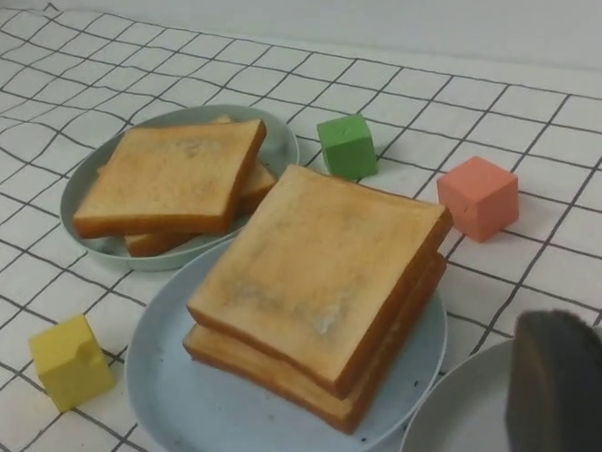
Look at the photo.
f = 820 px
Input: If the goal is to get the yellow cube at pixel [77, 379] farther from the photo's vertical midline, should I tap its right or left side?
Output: Right
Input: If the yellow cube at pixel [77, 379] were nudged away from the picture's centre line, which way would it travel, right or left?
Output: Left
